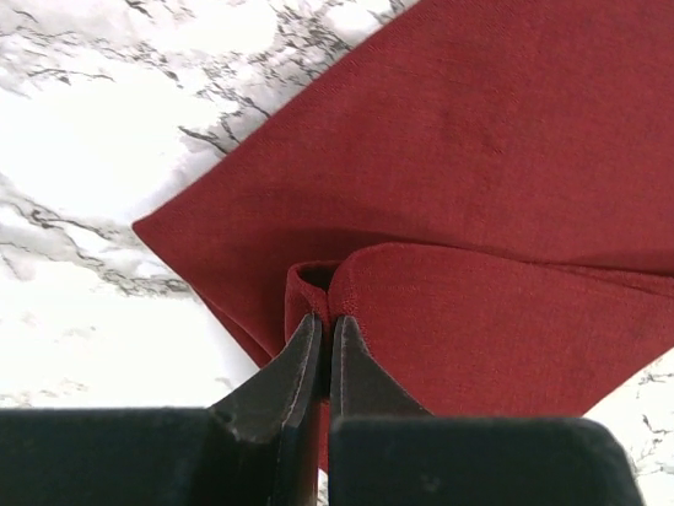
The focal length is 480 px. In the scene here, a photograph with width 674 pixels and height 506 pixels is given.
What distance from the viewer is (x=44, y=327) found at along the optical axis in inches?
8.32

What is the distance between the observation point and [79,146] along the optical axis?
0.199 meters

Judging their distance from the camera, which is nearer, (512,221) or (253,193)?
(253,193)

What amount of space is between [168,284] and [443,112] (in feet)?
0.483

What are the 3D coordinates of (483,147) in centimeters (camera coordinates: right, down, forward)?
(7.0, -5.0, 22.9)

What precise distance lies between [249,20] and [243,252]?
9.7 centimetres

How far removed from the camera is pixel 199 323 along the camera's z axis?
8.85 inches

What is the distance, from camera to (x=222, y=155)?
21.1cm

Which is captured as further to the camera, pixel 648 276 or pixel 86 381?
pixel 648 276

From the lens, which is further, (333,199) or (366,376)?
(333,199)

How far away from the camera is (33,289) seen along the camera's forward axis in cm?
20.7

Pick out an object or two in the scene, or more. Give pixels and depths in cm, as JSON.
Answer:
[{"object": "napkin", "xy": [484, 173], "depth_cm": 23.3}]

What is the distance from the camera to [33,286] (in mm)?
207

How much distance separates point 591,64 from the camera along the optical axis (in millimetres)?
233

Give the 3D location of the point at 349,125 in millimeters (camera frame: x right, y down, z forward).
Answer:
(5, -55, 212)

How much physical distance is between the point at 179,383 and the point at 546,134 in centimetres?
21.6

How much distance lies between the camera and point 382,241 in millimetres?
230

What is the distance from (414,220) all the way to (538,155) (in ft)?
0.236
